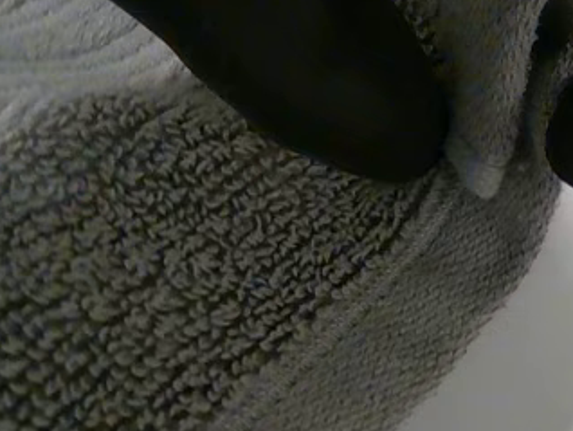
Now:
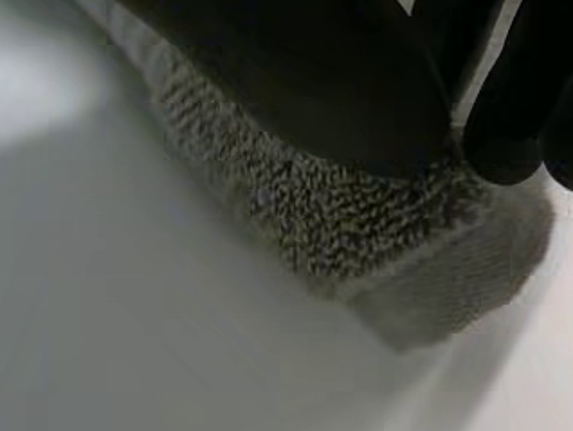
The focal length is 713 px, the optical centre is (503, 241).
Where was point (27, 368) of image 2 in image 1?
out of view
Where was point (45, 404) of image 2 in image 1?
out of view
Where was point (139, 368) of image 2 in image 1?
out of view
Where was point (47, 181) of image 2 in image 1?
out of view
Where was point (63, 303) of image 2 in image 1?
out of view
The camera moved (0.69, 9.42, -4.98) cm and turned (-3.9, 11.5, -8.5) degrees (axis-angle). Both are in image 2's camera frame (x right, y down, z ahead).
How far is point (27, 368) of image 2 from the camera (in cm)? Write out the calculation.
Same point in image 1: out of view, so can't triangulate
Depth by eye ≈ 12.3 cm
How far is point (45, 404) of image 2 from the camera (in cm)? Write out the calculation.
Same point in image 1: out of view, so can't triangulate
Depth by eye ≈ 12.3 cm
